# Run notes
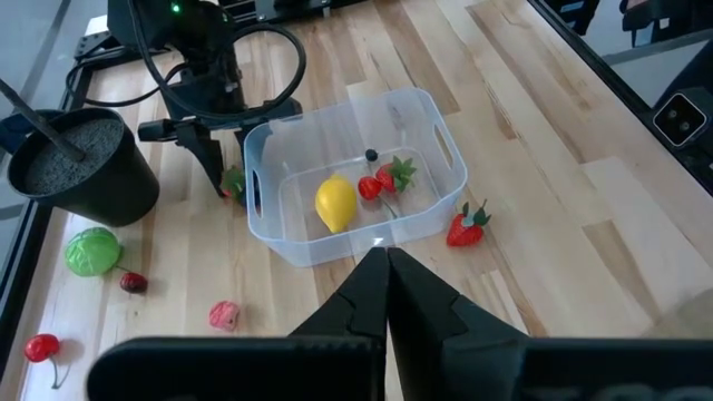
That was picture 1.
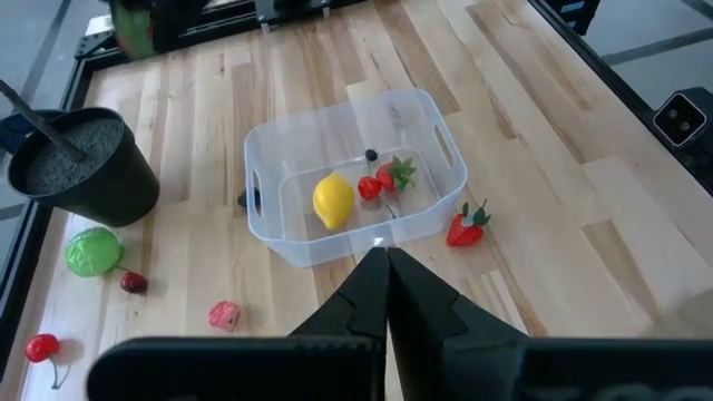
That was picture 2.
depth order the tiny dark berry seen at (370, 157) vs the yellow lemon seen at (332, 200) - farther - The tiny dark berry.
